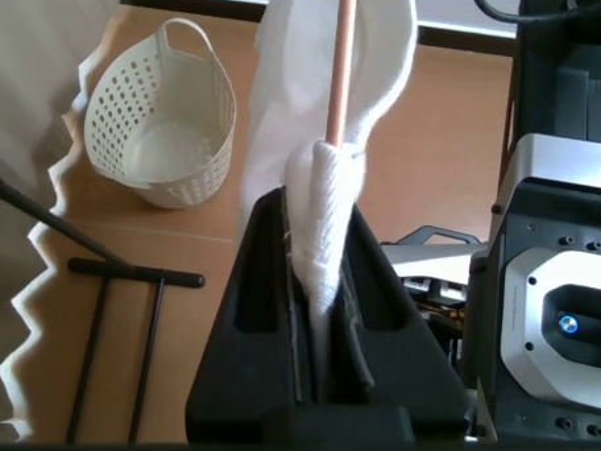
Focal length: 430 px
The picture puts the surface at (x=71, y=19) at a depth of 118 cm.
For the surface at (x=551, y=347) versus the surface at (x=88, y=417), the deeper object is the surface at (x=88, y=417).
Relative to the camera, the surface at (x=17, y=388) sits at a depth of 112 cm.
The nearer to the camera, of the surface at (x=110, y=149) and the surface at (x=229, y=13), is the surface at (x=110, y=149).
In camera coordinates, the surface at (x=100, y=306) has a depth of 120 cm.
